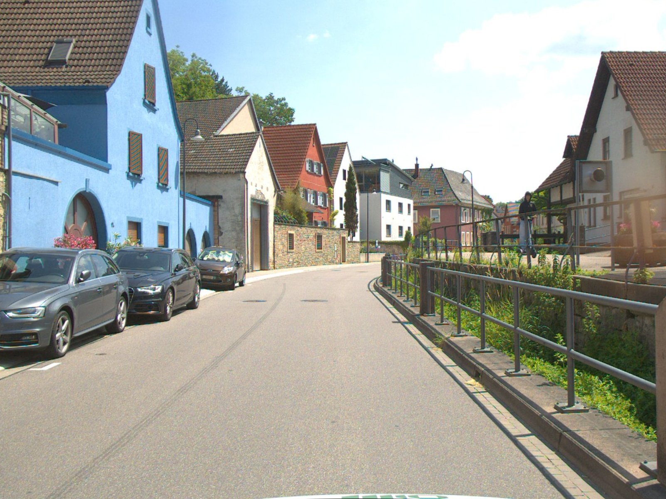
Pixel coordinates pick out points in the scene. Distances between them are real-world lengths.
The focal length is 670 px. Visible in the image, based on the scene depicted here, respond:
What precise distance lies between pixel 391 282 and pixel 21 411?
17.9 m

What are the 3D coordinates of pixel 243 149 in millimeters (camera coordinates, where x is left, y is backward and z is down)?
(5379, -40552, -5742)

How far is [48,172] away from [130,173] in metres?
6.36

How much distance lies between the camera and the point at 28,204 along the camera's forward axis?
54.8 ft

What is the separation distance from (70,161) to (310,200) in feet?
127

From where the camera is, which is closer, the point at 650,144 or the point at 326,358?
the point at 326,358

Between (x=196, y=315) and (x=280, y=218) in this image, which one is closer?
(x=196, y=315)

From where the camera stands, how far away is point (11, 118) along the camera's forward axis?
15774 mm

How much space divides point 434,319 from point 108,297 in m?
6.22

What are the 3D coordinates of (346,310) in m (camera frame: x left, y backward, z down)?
(-0.35, -17.36, 1.49)

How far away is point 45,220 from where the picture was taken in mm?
17536

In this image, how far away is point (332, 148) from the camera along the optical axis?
66693 millimetres

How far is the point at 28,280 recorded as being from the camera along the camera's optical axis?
11.4 metres

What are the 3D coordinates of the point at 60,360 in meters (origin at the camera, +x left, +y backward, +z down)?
(3.69, -9.26, 1.43)

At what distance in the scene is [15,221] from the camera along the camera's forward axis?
1610 centimetres

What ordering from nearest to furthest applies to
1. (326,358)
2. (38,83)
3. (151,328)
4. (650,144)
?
(326,358)
(151,328)
(38,83)
(650,144)

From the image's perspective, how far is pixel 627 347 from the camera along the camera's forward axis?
7314mm

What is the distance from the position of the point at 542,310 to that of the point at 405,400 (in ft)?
12.2

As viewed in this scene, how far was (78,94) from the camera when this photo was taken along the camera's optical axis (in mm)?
22199

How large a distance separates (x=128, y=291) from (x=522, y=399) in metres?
8.69

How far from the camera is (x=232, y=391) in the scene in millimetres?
7248

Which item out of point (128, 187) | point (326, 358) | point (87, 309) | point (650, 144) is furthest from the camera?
point (650, 144)

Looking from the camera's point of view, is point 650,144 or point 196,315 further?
point 650,144
